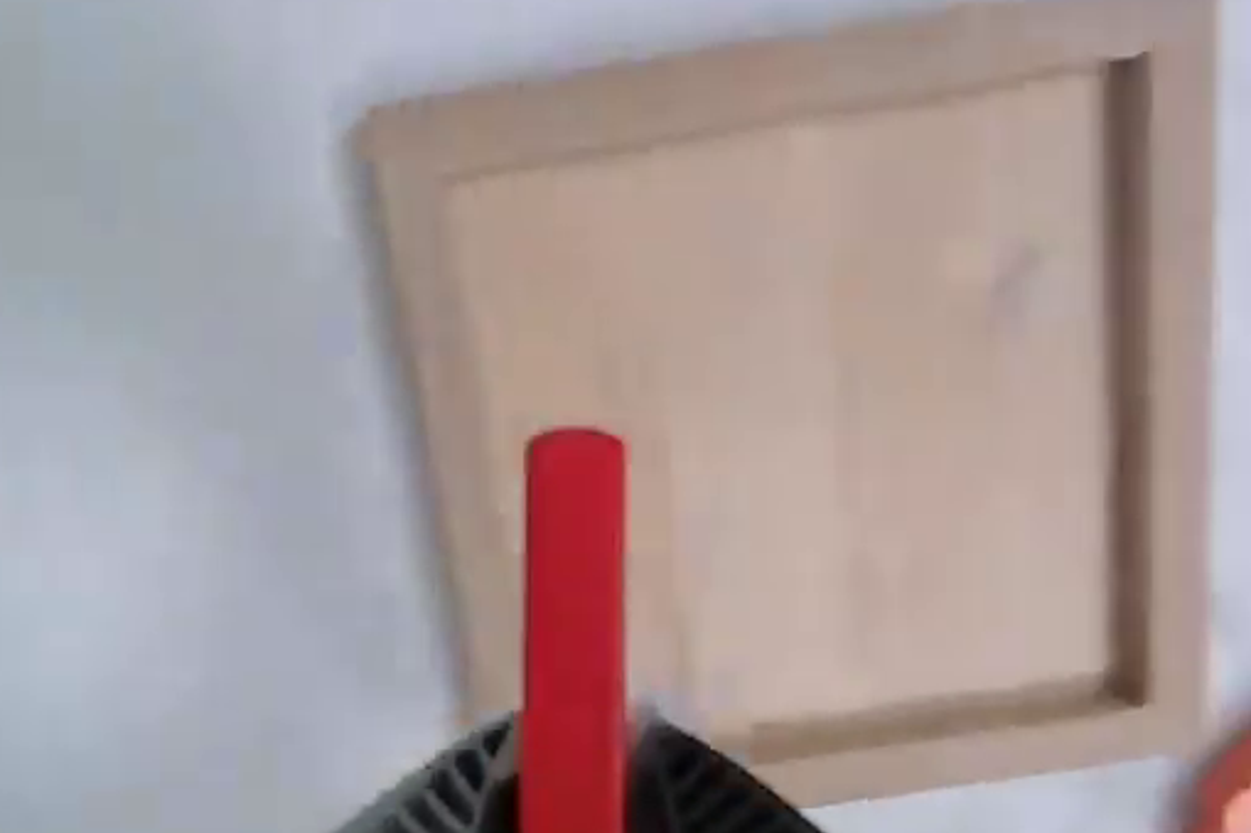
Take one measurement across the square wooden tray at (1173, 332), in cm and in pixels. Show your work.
Real span ≈ 12.7 cm
Edges: (782, 41), (882, 794)
Apparent span = sqrt((882 - 782)^2 + (794 - 41)^2) = 760 px
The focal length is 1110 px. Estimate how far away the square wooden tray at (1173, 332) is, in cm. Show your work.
Distance from the camera = focal length * real span / apparent span = 1110 * 12.7 / 760 = 18.5 cm
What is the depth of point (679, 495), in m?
0.18
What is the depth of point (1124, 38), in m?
0.16
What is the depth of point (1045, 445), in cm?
18.1
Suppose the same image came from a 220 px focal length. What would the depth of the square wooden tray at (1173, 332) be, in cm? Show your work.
Distance from the camera = focal length * real span / apparent span = 220 * 12.7 / 760 = 3.7 cm
